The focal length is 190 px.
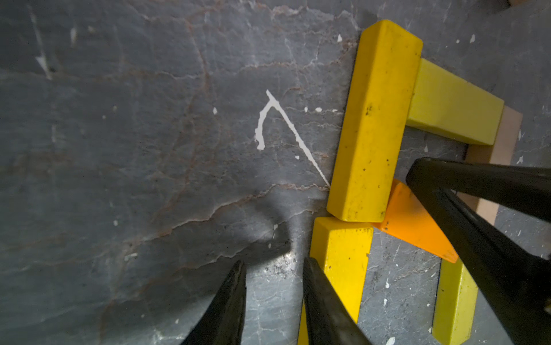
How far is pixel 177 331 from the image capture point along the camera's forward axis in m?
0.088

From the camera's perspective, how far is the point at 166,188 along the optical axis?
3.08 inches

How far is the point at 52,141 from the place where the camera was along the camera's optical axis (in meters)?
0.064

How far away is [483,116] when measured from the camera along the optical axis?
0.124 m

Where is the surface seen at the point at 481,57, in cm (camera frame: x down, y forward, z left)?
(-7.2, 13.8, -14.9)

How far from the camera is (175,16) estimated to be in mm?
71

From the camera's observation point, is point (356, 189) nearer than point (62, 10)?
No

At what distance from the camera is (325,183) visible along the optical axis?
0.346 ft

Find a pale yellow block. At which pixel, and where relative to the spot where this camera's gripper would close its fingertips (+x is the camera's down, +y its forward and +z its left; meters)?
[453,107], offset (-0.082, 0.017, -0.104)

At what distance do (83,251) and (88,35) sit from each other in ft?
0.234

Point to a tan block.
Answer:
[503, 131]

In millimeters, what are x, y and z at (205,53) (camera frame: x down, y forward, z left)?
(-41, 76, 27)

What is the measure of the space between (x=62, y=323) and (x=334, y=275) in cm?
11.4

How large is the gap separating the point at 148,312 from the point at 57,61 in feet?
0.308

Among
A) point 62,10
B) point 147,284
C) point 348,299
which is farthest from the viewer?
point 348,299

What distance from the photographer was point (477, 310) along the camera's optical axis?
0.633 ft

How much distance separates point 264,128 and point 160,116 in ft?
0.138

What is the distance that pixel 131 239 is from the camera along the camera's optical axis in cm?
7.7

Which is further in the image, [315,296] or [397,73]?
[397,73]
